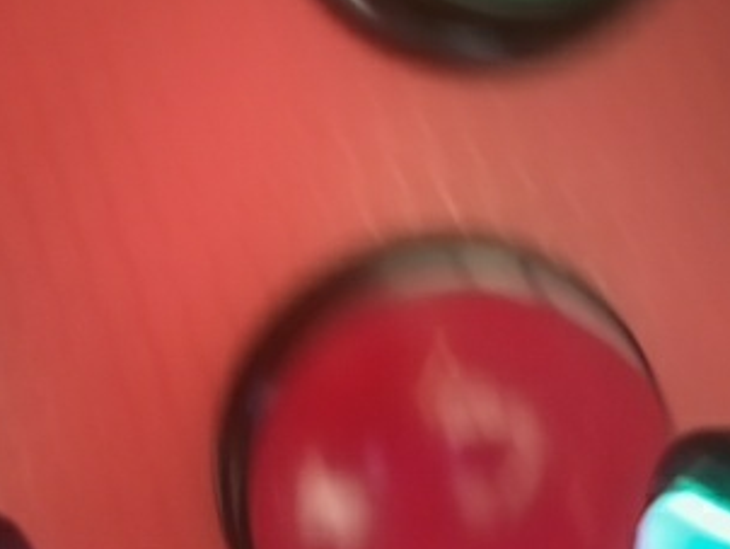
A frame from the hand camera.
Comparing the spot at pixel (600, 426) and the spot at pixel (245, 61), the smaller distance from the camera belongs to the spot at pixel (600, 426).
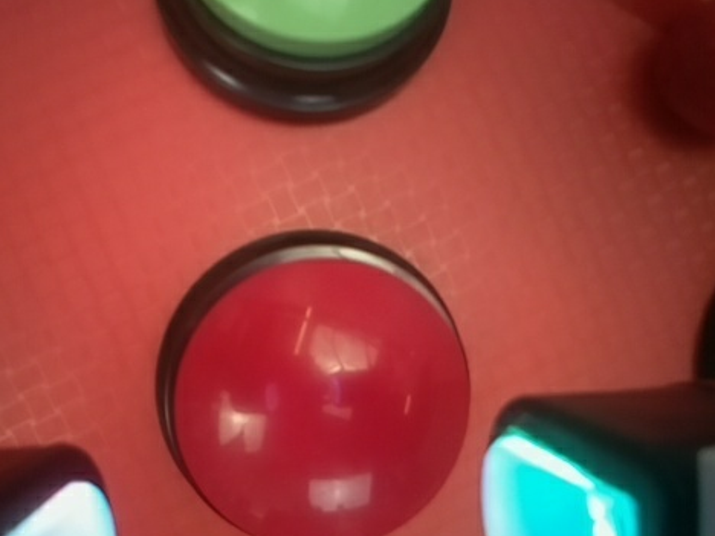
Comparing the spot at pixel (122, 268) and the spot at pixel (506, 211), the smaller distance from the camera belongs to the spot at pixel (122, 268).
